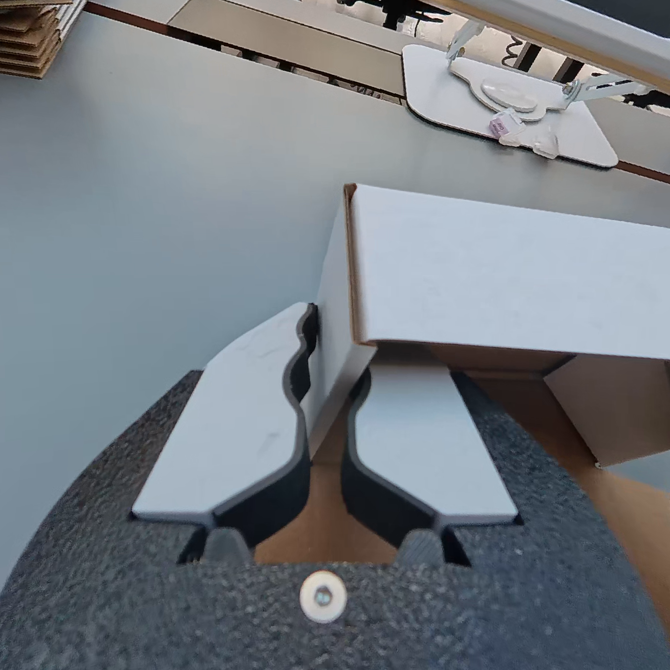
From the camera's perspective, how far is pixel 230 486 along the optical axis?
0.07 m

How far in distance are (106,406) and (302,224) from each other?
0.15 m

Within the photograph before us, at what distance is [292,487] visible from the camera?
0.07 m

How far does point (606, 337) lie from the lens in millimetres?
91

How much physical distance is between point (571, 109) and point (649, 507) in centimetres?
43.7

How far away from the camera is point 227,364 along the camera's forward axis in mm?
95

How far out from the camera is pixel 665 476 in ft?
0.67

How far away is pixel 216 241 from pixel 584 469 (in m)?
0.23

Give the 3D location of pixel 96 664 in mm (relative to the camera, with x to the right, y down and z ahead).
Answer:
(-28, 38, 42)

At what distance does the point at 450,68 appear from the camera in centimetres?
41.2

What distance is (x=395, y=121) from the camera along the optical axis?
1.127 ft

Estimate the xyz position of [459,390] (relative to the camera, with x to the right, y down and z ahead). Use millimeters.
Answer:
(29, 13, 89)

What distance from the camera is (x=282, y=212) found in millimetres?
246

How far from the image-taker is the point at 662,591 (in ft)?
0.56

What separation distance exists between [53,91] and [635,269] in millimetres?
351

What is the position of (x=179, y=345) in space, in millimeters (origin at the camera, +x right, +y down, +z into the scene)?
(-76, 5, 180)
